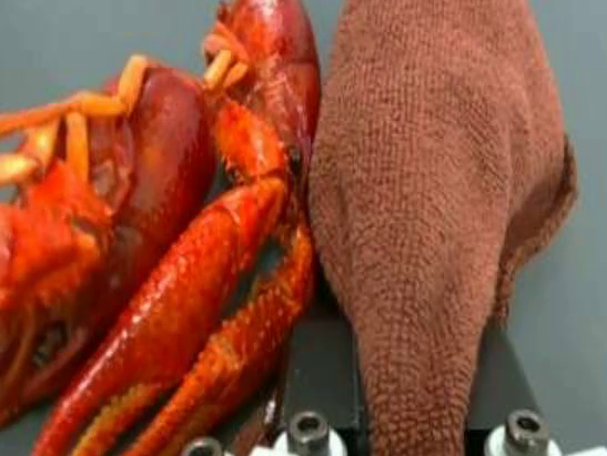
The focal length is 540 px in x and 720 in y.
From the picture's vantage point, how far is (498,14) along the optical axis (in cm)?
13.6

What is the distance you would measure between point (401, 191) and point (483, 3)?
5.1 centimetres

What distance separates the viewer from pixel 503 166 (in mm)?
119

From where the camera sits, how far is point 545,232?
0.16 m

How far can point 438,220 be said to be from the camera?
0.10 meters

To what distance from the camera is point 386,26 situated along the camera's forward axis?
0.414 feet

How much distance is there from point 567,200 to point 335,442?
4.48 inches

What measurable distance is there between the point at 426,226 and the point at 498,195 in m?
0.02

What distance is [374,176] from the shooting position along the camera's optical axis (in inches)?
4.35

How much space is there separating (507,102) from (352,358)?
6.0 centimetres

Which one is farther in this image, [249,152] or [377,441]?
[249,152]

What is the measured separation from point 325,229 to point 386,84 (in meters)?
0.03

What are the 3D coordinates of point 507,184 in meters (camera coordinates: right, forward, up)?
(0.046, 0.119, 0.007)

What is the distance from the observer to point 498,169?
0.12 metres

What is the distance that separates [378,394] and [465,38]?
70 millimetres

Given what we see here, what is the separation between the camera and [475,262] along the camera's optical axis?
4.16 inches

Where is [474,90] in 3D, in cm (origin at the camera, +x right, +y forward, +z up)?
(3.8, 12.0, 2.3)

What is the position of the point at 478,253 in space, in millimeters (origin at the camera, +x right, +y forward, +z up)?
(36, 107, -4)

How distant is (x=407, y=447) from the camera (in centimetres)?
8.8
